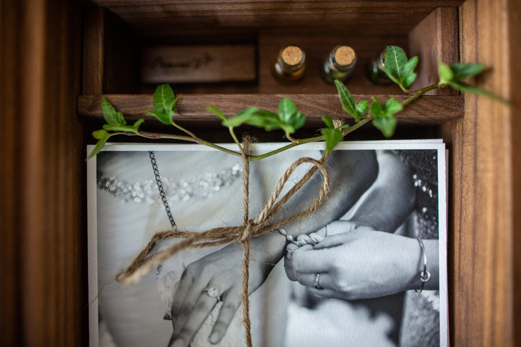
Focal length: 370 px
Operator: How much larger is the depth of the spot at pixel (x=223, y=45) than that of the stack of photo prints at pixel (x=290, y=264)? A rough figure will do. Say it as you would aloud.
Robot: twenty-seven millimetres
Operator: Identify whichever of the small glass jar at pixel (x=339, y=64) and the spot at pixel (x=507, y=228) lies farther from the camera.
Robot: the small glass jar at pixel (x=339, y=64)
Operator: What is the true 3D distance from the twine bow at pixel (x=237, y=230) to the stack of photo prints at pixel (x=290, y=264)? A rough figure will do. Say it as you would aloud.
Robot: twenty-nine millimetres
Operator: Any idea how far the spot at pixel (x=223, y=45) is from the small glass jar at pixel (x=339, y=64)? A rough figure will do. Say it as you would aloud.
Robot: sixty-one millimetres
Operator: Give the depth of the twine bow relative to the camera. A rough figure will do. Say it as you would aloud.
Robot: one hundred fifty-three millimetres
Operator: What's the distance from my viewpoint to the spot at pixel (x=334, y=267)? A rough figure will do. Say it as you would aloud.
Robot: one hundred sixty-one millimetres
